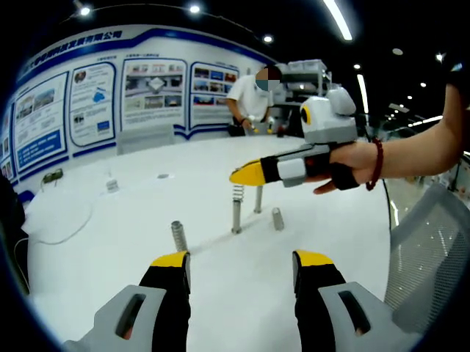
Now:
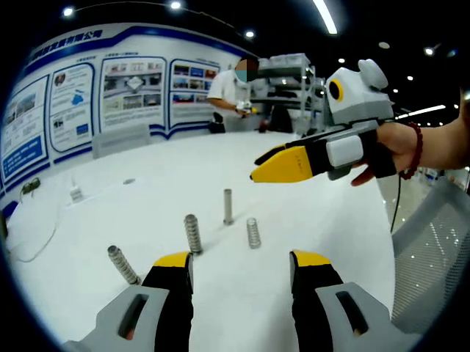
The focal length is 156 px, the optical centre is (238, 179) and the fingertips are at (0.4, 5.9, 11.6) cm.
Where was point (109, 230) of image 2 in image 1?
[143, 222]
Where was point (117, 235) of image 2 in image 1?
[150, 226]
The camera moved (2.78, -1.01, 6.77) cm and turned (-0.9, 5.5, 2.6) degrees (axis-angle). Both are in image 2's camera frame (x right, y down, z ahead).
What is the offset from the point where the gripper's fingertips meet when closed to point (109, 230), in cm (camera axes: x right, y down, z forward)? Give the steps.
In image 1: (143, 222)
Lens distortion: too large to triangulate
Depth by eye: about 18.6 cm
Right of the camera: about -22.0 cm
Down from the camera: about 8.6 cm
Offset = (right, down, depth) - fingertips = (-22.0, 8.6, 18.6) - (0.4, 5.9, 11.6) = (-22.4, 2.7, 7.0) cm
Between the fingers? no
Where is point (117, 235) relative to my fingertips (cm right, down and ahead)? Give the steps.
In image 1: (150, 226)
Lens distortion: too large to triangulate
Depth by eye: about 18.3 cm
Right of the camera: about -19.6 cm
Down from the camera: about 8.9 cm
Offset = (right, down, depth) - fingertips = (-19.6, 8.9, 18.3) - (0.4, 5.9, 11.6) = (-20.0, 3.0, 6.7) cm
Between the fingers? no
